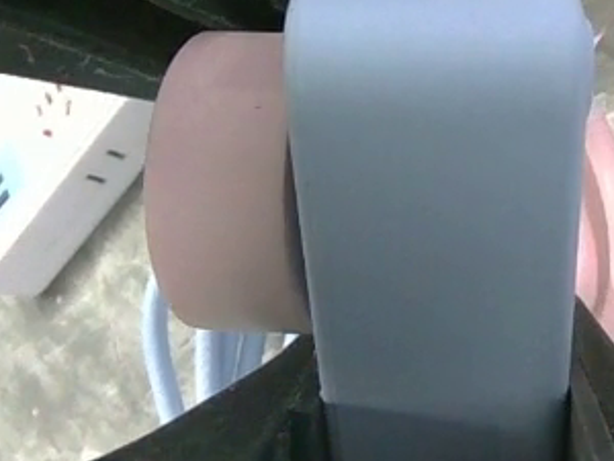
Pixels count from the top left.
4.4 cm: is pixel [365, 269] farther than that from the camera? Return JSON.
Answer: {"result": true}
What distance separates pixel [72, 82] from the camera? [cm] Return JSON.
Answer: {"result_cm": 12.9}
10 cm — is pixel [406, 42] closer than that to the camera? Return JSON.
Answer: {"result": true}
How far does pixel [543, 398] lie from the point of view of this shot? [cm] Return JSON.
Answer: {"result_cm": 9.3}
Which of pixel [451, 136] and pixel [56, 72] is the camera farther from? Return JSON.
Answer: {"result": "pixel [56, 72]"}
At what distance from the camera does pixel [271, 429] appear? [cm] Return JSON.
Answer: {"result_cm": 9.2}
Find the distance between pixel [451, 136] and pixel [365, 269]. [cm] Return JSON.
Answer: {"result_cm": 1.7}
